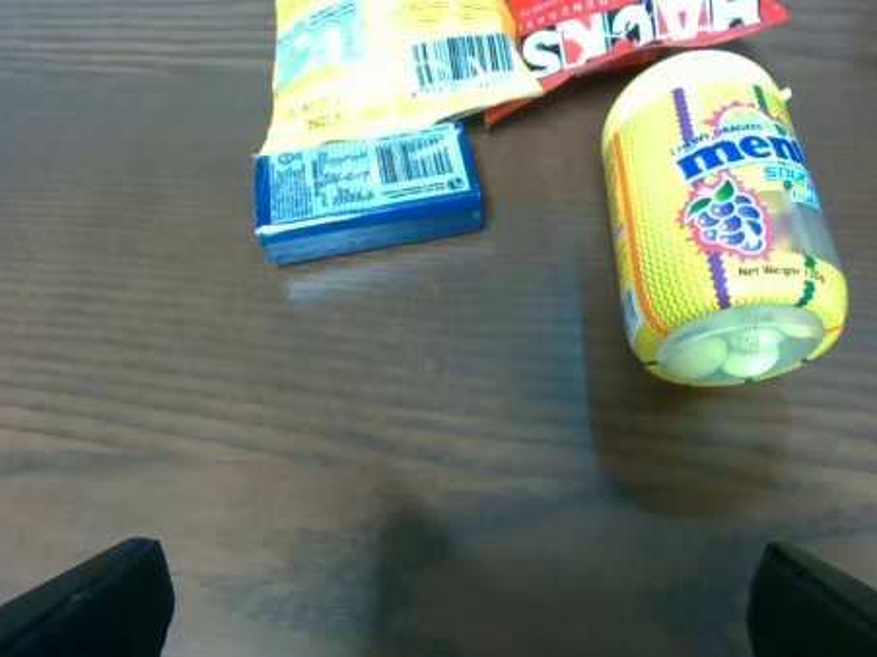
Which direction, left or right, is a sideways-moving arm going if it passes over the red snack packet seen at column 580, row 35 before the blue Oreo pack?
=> Left
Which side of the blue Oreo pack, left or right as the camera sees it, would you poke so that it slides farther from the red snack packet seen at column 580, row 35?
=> Right
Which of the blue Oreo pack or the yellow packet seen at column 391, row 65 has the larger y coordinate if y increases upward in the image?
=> The yellow packet
